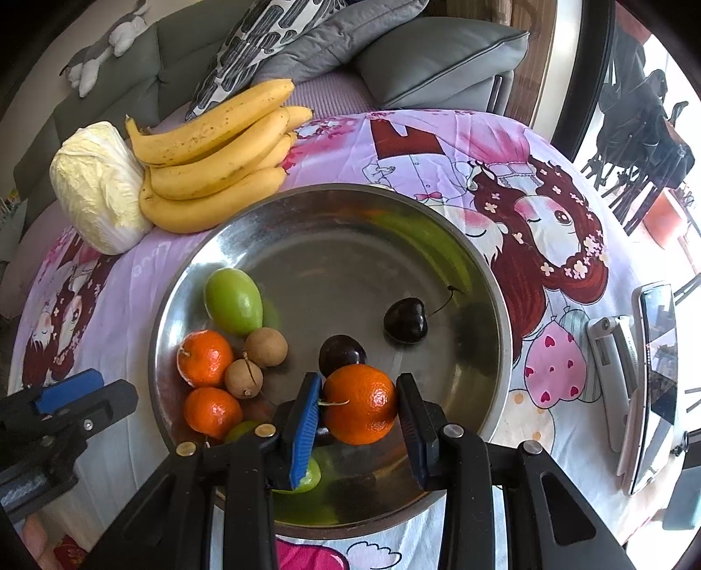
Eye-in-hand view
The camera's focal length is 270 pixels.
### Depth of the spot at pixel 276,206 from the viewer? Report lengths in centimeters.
19.8 centimeters

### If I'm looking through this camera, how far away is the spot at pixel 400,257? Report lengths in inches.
7.7 inches

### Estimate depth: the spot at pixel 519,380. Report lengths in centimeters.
14.9 centimeters

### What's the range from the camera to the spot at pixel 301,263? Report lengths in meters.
0.205 meters

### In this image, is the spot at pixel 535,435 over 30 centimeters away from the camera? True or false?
False

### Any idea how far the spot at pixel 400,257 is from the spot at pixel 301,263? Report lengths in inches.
3.0 inches

